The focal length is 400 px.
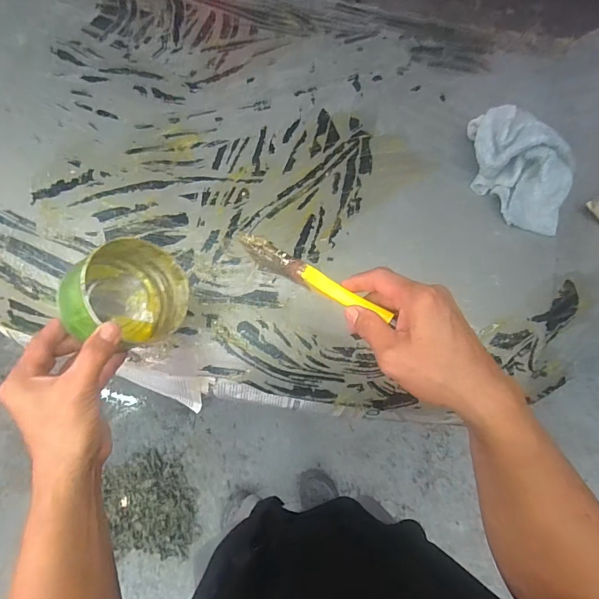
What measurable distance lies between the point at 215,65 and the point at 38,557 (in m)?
0.69

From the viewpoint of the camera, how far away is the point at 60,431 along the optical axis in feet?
1.01

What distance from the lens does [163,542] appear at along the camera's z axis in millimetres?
1162

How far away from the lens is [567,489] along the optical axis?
28.8cm

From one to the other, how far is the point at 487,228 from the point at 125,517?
1.25 m

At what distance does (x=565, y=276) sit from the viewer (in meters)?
0.57

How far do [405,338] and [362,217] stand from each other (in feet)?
0.94

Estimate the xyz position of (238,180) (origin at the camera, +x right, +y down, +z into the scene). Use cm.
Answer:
(-8.6, -16.8, 55.6)

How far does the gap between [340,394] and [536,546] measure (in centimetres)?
25.3

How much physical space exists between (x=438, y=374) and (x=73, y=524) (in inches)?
11.93

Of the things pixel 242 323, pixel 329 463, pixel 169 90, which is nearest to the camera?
pixel 242 323

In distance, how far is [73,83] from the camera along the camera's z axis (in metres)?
0.62

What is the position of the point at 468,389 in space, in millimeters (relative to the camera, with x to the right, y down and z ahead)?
(121, 64, 283)

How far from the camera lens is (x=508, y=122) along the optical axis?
57.4 centimetres

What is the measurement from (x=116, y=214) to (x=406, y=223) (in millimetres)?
394

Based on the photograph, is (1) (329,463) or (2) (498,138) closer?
(2) (498,138)

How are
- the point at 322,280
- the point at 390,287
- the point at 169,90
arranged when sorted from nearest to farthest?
the point at 390,287 → the point at 322,280 → the point at 169,90

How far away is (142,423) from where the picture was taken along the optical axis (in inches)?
51.95

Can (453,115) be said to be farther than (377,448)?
No

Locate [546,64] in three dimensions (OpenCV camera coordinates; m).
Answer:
(0.495, -0.470, 0.791)

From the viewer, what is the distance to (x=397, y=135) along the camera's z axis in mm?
627

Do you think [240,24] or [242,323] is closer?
[242,323]

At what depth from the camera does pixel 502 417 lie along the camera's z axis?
0.28 metres
